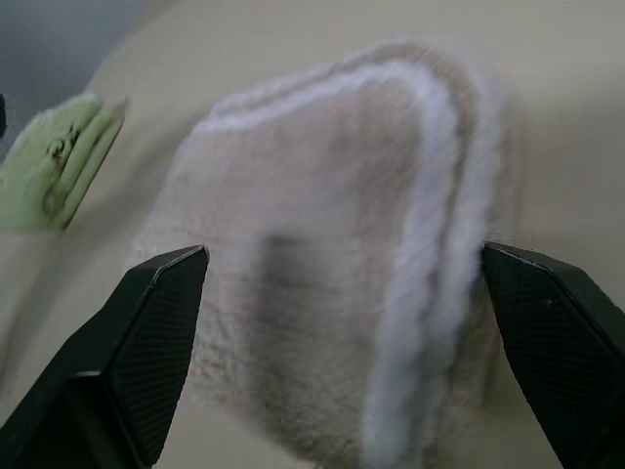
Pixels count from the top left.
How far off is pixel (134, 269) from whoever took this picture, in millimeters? 77 mm
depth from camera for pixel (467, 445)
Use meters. 0.08 m
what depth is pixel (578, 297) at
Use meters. 0.07 m
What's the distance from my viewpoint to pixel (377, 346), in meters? 0.09 m
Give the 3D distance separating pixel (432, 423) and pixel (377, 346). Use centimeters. 2 cm
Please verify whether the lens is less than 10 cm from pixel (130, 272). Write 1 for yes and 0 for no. 1
